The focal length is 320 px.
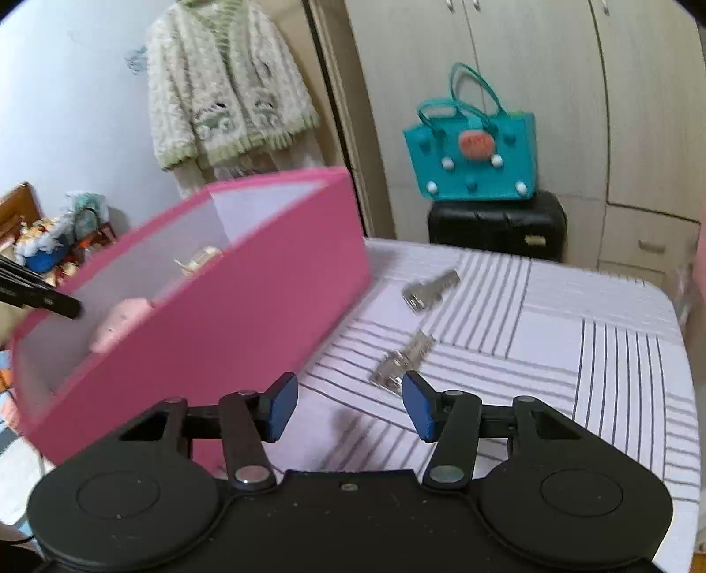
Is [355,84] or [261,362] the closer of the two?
[261,362]

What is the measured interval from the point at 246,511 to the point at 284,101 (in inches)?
48.28

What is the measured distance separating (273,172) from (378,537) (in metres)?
1.50

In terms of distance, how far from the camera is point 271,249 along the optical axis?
0.664 ft

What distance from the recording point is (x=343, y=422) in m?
0.20

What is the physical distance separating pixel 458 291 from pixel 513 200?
1.974ft

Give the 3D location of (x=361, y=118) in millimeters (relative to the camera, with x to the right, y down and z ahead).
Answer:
(46, -695, 1079)

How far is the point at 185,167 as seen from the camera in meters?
0.91

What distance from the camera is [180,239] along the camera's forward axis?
0.35 meters

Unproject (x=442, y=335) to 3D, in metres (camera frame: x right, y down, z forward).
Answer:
(0.073, 0.023, 0.248)

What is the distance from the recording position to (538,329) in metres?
0.23

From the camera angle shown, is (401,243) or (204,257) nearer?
(204,257)

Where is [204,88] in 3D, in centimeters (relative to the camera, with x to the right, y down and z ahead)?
(-46.1, -69.2, 80.4)

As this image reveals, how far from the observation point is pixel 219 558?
0.04 meters

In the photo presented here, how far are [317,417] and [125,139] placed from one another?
161.3cm

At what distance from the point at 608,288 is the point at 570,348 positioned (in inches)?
3.97

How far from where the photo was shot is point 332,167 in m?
1.27

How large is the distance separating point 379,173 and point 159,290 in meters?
1.10

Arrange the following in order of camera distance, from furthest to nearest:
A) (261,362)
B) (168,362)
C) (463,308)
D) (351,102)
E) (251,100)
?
(351,102) → (251,100) → (463,308) → (261,362) → (168,362)

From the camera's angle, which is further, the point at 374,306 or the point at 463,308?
the point at 374,306

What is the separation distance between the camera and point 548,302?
24.8 centimetres

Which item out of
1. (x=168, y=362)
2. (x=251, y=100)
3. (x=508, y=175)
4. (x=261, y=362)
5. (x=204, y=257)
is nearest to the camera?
(x=168, y=362)

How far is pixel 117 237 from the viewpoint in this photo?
125.2 centimetres
